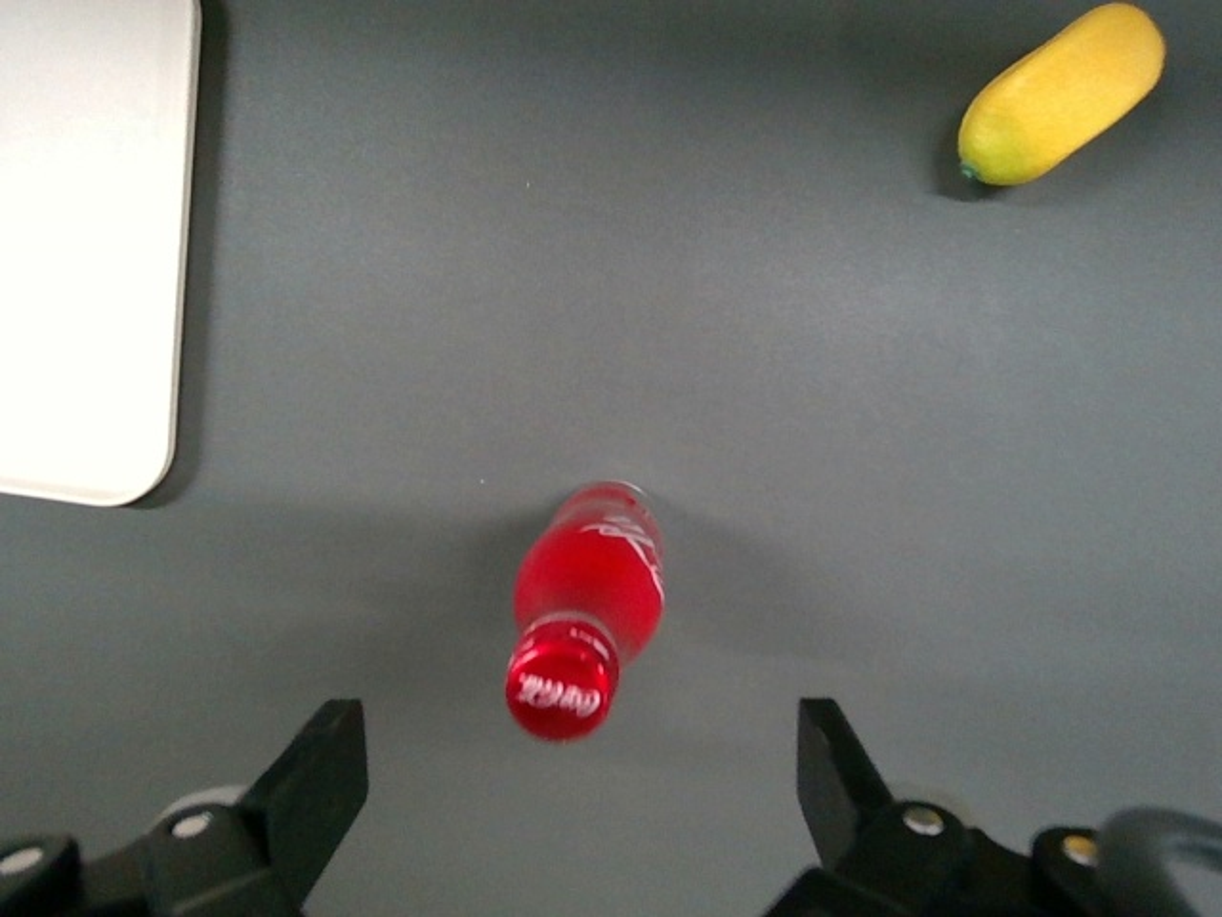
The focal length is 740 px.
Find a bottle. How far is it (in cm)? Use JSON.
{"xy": [587, 591], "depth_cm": 21.4}
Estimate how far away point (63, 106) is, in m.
0.342
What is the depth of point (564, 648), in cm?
17.9
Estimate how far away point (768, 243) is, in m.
0.342
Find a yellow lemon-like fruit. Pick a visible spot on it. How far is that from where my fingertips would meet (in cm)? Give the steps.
Where the fingertips would meet: pixel (573, 712), depth ~ 15.5 cm
Yellow lemon-like fruit: pixel (1096, 67), depth ~ 28.7 cm
Forward = object depth - fingertip depth = 28.7 - 15.5 = 13.2 cm
Right of the fingertips ~ 19.8 cm
Down from the fingertips ~ -20.8 cm
Total distance = sqrt(forward**2 + right**2 + down**2) = sqrt(13.2**2 + 19.8**2 + (-20.8)**2) = 31.6 cm
